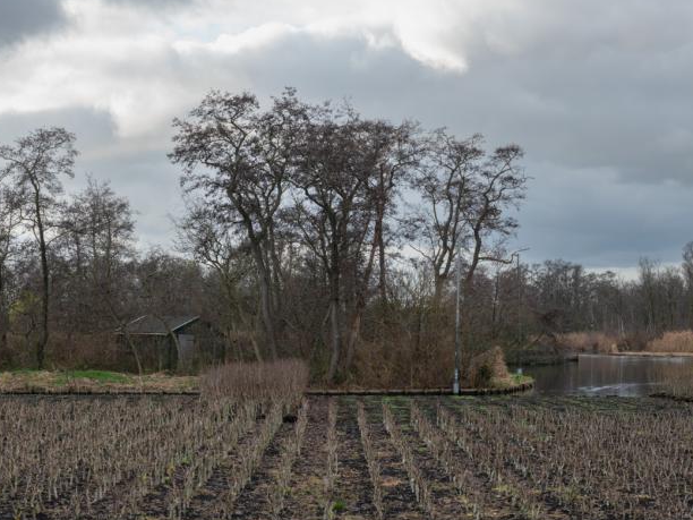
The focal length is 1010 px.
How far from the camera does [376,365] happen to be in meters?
29.3

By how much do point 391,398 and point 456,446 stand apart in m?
10.7

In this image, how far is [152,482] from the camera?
11627 millimetres

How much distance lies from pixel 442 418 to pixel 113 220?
25.6m

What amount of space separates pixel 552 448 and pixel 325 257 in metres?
16.4

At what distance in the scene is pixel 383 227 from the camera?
3243cm

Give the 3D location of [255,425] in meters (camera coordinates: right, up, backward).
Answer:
(-1.64, -2.97, -17.92)

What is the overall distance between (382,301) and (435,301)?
1.79 meters

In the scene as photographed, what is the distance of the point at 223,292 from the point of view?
41.4 meters

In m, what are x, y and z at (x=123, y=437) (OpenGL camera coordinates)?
(-3.46, -2.76, -15.44)

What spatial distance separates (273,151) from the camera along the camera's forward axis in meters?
30.1

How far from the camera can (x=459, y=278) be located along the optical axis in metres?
29.8

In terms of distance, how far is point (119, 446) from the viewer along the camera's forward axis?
1443 centimetres

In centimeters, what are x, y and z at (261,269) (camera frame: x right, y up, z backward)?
(-264, -28, -3095)

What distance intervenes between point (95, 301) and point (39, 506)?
98.2ft

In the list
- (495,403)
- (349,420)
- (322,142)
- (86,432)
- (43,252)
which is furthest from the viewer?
(43,252)

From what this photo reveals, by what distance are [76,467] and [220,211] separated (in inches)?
737

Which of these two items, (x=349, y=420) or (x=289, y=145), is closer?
(x=349, y=420)

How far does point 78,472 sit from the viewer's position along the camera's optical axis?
12.4 m

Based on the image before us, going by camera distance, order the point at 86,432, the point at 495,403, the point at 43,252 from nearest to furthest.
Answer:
1. the point at 86,432
2. the point at 495,403
3. the point at 43,252

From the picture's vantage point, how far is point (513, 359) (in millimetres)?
53367

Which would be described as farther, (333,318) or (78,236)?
(78,236)
